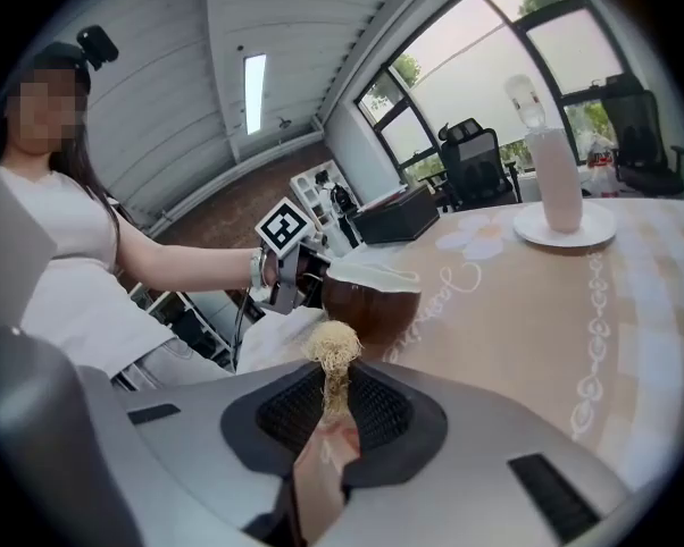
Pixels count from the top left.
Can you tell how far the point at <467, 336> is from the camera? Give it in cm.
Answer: 12.8 centimeters
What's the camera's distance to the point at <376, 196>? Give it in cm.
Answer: 311.0 centimeters
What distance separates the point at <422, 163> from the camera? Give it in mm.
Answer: 2306 millimeters
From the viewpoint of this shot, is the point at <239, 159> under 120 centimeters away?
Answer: Nope
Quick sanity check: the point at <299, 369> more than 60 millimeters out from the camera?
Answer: Yep
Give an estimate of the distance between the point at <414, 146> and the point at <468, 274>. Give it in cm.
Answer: 296.6 centimeters
